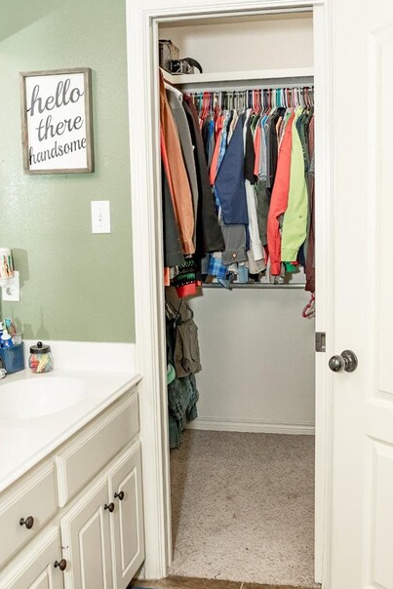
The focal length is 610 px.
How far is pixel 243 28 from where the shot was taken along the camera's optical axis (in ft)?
11.2

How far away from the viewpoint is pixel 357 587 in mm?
1905

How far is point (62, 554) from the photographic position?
1.71 metres

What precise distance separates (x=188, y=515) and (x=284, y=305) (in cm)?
134

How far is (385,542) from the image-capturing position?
1805 mm

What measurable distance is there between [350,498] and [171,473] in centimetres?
159

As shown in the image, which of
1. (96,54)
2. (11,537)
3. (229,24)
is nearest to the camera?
(11,537)

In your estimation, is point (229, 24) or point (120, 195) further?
point (229, 24)

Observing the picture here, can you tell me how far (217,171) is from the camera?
3.02m

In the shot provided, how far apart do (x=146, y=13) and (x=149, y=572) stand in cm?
204

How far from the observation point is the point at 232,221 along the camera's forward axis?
3040 millimetres

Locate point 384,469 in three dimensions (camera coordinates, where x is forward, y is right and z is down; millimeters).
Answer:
(1779, 559, 519)

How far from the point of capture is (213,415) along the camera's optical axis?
12.6 ft

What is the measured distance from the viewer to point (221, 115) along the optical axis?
308 cm

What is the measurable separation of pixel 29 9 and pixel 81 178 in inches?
25.0

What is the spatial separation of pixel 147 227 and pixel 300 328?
1.68m

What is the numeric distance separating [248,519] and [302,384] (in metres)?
1.07

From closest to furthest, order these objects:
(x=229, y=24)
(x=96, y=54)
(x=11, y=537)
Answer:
(x=11, y=537) < (x=96, y=54) < (x=229, y=24)

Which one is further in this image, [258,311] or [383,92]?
[258,311]

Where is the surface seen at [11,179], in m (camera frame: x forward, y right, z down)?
(2.30, -0.69, -0.43)

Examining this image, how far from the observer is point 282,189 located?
2919 mm

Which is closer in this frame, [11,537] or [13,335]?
[11,537]

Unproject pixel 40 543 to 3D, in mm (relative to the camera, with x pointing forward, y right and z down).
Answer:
(1608, -396, 636)
